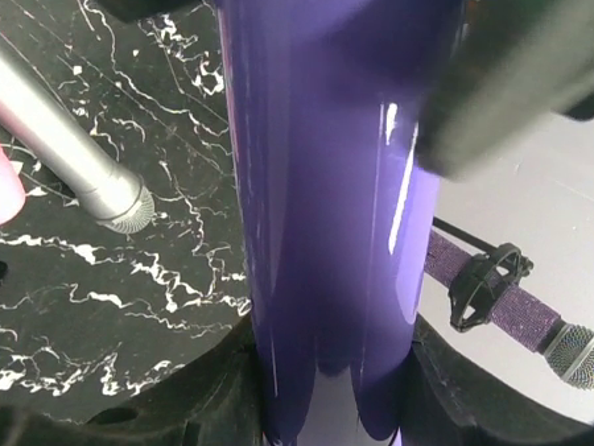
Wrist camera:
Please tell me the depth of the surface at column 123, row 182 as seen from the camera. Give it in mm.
391 mm from the camera.
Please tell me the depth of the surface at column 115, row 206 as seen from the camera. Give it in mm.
392 mm from the camera.
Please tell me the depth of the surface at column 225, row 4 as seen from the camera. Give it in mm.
69 mm from the camera.
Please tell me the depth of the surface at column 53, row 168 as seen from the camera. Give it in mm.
360 mm from the camera.
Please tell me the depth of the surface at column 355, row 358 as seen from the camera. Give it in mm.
95 mm from the camera.
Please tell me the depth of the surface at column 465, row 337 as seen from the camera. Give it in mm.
657 mm from the camera.
